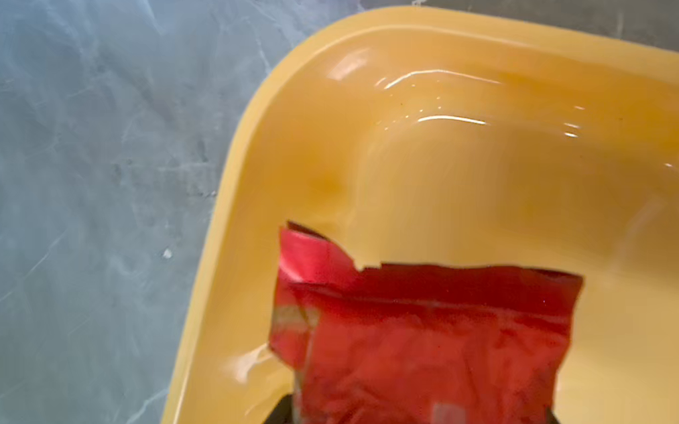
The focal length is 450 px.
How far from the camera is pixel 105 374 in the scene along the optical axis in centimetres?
24.4

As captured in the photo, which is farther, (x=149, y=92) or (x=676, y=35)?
(x=149, y=92)

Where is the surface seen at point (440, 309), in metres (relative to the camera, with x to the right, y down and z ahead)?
(0.017, 0.015, 0.076)

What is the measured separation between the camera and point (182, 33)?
0.713ft

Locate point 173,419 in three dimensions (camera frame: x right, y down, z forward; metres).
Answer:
(-0.049, 0.058, 0.154)

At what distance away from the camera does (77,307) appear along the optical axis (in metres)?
0.250

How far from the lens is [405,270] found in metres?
0.080

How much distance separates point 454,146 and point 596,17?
0.065m

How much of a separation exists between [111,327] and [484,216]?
186 mm

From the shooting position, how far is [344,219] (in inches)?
7.08

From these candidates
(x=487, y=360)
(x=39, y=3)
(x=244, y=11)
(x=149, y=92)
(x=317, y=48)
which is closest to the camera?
(x=487, y=360)

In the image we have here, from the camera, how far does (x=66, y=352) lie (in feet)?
0.832

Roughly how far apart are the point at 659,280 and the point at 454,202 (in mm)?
70

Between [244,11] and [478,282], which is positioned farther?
[244,11]

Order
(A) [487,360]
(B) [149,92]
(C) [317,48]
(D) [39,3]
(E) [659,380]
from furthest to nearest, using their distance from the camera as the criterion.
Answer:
(D) [39,3], (B) [149,92], (E) [659,380], (C) [317,48], (A) [487,360]

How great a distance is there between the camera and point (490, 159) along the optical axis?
15.6 centimetres

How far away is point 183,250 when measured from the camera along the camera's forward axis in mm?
221

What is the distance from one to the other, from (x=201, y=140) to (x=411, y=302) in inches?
6.39

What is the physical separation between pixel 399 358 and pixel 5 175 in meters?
0.273

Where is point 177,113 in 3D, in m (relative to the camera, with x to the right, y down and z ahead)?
(-0.074, -0.044, 0.220)

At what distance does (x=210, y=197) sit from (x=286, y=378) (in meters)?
0.081

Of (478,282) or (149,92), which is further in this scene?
(149,92)

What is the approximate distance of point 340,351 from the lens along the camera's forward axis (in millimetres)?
77
